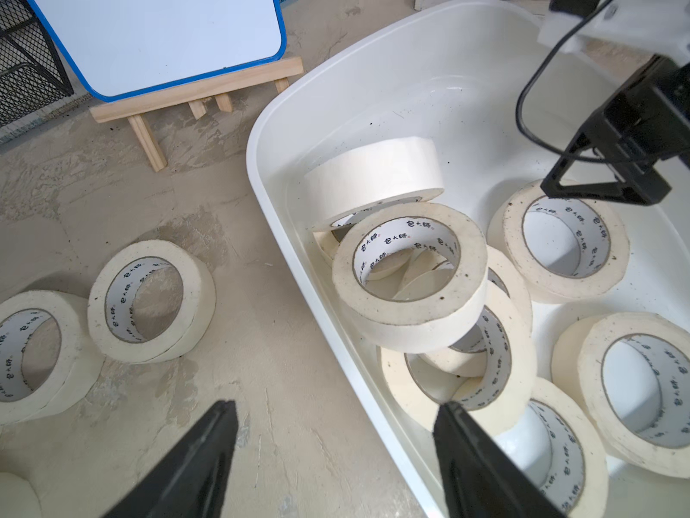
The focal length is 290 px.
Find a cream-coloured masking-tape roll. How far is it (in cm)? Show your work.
Pixel: (120, 340)
Endpoints: (97, 278), (204, 331)
Apparent size = √((204 - 97)² + (331 - 278)²) = 119 px
Actual size ≈ 11.8 cm
Distance = focal length × actual size / apparent size = 290 × 11.8 / 119 = 28.8 cm
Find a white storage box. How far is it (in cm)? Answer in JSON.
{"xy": [434, 78], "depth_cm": 33.3}
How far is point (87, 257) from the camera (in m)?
0.337
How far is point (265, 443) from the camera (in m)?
0.272
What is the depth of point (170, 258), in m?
0.292
